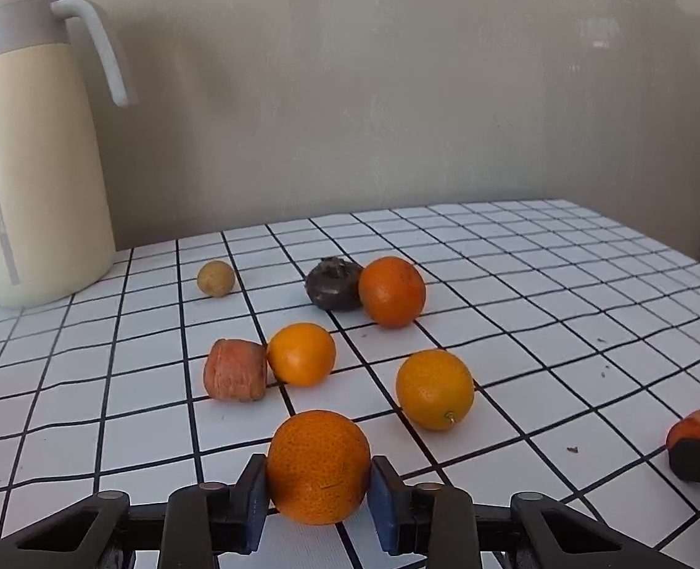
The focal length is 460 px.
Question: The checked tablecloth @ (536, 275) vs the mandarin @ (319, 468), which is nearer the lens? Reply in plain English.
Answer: Pretty sure it's the mandarin.

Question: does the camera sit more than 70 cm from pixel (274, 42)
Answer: No.

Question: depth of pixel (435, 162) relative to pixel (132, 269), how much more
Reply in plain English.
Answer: 18.2 cm, approximately.

